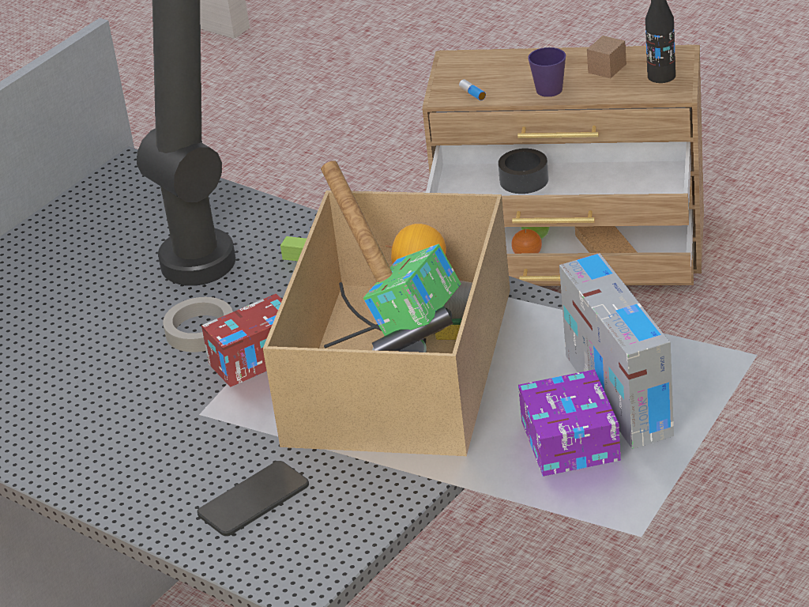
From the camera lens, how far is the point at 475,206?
3.151 metres

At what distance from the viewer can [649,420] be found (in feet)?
9.500

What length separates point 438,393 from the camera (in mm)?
2881

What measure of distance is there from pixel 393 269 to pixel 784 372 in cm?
169.4

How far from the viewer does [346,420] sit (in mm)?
2940

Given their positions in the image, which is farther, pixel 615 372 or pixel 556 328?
pixel 556 328

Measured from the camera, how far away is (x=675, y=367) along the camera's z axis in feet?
9.999

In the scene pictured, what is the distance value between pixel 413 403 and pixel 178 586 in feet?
4.538

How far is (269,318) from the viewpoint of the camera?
3.115 metres

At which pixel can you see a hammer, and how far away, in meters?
[376,261], 2.981 meters

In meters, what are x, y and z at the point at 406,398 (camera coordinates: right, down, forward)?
(0.003, 0.126, 2.897)

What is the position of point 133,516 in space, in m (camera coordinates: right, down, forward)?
(-0.361, 0.283, 2.907)

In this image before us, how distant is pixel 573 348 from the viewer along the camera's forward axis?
9.996ft

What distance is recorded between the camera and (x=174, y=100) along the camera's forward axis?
3175 mm

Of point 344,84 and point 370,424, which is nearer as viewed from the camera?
point 370,424

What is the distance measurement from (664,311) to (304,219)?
4.742ft

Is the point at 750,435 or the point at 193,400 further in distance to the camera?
the point at 750,435

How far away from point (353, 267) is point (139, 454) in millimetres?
462
